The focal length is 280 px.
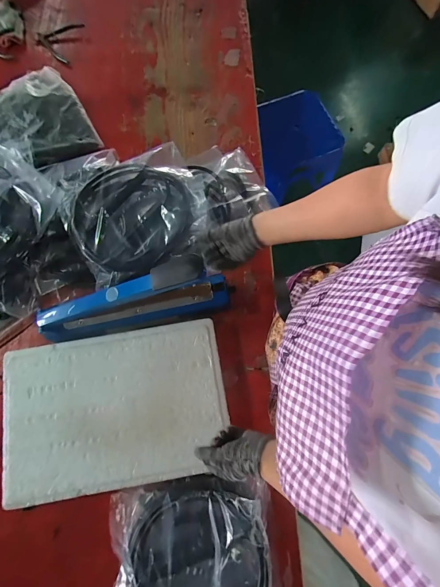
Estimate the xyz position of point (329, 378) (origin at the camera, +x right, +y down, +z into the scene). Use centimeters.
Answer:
(8.3, 6.5, 21.5)

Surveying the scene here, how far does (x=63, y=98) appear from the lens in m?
0.744

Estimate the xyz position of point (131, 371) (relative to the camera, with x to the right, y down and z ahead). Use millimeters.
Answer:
(-177, 155, 564)

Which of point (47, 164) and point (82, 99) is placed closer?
point (47, 164)

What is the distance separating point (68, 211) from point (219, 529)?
2.229 ft

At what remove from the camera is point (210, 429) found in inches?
21.04

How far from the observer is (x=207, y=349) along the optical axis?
1.883 feet

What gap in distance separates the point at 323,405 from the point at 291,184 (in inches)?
43.41

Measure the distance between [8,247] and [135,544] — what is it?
62.2 cm

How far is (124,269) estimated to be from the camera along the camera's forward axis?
23.68 inches

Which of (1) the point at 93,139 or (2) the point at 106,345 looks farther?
(1) the point at 93,139

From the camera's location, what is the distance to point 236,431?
0.465 metres

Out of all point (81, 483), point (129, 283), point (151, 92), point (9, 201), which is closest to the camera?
point (129, 283)

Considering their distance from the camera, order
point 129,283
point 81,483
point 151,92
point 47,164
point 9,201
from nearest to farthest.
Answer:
point 129,283, point 81,483, point 9,201, point 47,164, point 151,92

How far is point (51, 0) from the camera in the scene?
87.4cm

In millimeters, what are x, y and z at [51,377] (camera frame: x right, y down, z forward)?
(-337, 169, 564)

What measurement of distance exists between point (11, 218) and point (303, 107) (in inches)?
39.21

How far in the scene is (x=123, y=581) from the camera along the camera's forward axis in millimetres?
506

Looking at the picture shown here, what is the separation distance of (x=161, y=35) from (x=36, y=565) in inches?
52.93

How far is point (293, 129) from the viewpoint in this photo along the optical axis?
99.0cm

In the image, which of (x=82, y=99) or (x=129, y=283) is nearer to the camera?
(x=129, y=283)

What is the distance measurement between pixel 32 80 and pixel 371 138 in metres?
1.674

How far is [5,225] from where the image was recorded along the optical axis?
1.902 feet
